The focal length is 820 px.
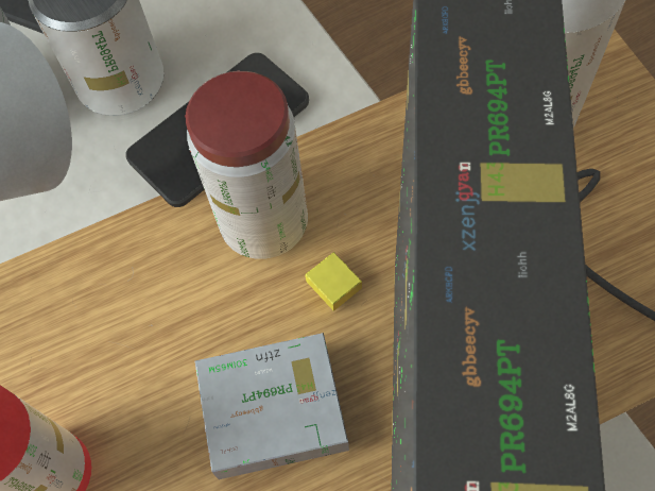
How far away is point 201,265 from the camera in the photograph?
23.71 inches

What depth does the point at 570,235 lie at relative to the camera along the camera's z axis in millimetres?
275

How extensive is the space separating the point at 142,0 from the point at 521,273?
546 millimetres

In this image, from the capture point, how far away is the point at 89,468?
21.17 inches

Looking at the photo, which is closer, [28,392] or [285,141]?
[285,141]

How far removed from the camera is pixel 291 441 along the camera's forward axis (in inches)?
20.29

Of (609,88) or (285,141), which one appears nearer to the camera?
(285,141)

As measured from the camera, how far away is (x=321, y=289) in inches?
22.61

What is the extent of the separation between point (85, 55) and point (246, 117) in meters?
0.178

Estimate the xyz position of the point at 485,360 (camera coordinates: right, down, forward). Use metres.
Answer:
(0.050, 0.036, 0.258)

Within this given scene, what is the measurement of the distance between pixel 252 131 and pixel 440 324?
0.248 meters

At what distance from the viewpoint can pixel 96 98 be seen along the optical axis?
25.23 inches

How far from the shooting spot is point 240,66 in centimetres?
66.8

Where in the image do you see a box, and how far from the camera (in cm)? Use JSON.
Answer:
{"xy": [270, 406], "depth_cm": 52.6}

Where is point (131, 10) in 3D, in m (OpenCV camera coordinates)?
(-0.140, -0.168, 0.588)

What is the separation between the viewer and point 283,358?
1.768 feet

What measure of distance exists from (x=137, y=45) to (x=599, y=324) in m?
0.389

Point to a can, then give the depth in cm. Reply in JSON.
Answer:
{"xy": [98, 31], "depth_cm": 57.4}

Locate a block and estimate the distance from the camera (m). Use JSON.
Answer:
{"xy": [333, 281], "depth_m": 0.577}

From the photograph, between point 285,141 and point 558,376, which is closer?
point 558,376
